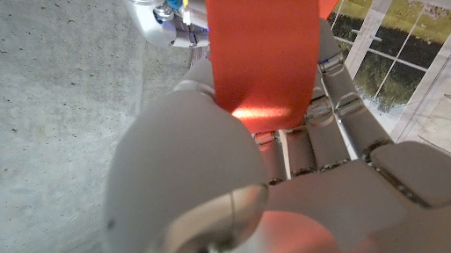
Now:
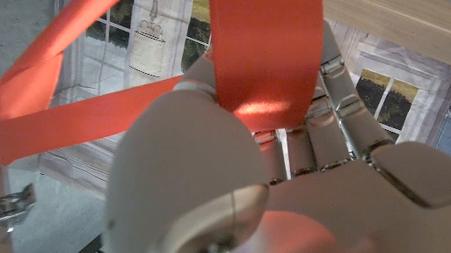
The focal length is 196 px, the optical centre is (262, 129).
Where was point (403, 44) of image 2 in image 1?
out of view
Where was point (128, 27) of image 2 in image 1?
hidden
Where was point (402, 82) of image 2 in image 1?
out of view
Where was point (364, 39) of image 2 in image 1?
out of view
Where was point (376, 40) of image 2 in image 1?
out of view
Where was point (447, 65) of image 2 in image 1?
out of view
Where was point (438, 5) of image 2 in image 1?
out of view
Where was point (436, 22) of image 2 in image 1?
out of view
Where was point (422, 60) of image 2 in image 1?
out of view
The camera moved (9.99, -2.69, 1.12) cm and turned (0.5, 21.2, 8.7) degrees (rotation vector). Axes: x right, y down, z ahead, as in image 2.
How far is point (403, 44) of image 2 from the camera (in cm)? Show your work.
Same point in image 1: out of view, so can't triangulate
Estimated depth ≈ 51.5 cm
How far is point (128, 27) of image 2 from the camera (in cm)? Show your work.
Same point in image 1: hidden, so can't triangulate
Estimated depth ≈ 63.3 cm
